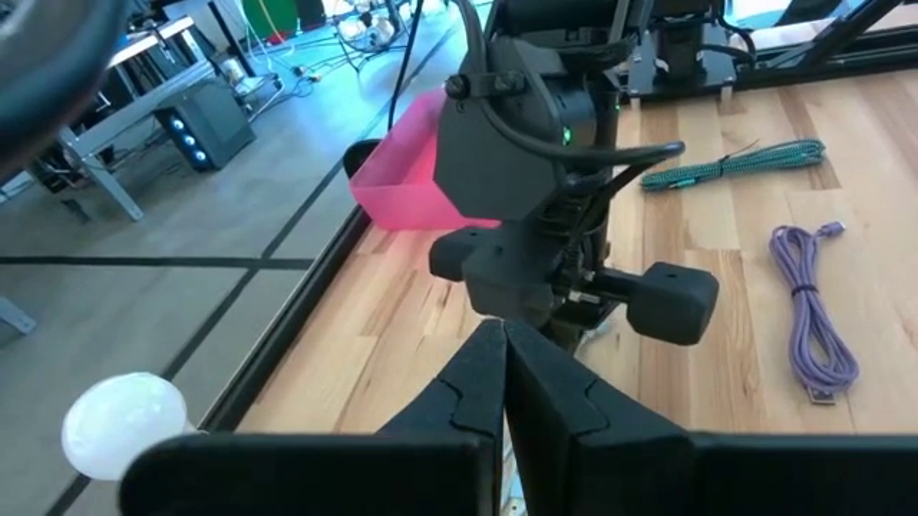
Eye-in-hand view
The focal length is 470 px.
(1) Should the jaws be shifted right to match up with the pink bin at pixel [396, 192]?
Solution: no
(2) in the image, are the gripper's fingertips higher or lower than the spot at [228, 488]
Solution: higher
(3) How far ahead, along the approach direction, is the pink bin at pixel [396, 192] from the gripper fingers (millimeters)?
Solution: 414 millimetres
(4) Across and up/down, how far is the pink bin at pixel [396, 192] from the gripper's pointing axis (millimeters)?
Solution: left: 84 millimetres, then down: 48 millimetres
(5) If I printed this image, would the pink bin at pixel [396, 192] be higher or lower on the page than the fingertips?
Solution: higher
